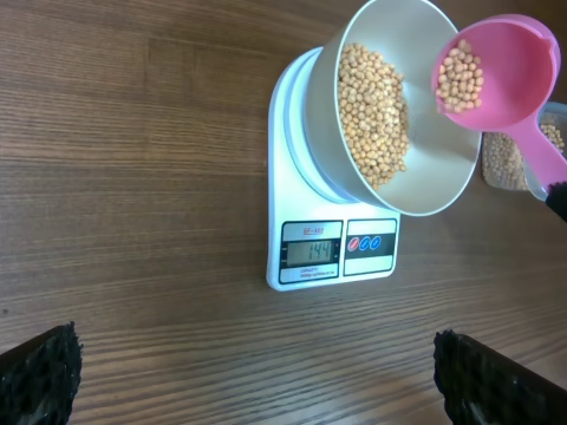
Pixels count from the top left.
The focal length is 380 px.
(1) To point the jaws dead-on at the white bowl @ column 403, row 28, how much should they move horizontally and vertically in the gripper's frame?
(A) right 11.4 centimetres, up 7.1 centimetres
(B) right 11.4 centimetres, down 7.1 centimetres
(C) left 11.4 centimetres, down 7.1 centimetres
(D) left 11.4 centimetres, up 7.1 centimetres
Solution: (A)
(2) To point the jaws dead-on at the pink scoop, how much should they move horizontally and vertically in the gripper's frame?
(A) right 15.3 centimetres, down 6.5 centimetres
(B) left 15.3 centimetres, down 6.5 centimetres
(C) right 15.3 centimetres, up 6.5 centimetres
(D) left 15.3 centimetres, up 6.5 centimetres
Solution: (C)
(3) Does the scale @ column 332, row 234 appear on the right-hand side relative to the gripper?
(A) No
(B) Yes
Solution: (B)
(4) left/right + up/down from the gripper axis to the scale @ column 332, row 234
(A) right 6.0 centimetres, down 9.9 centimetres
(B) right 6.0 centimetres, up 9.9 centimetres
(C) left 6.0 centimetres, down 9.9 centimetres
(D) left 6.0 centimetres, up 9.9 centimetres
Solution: (A)
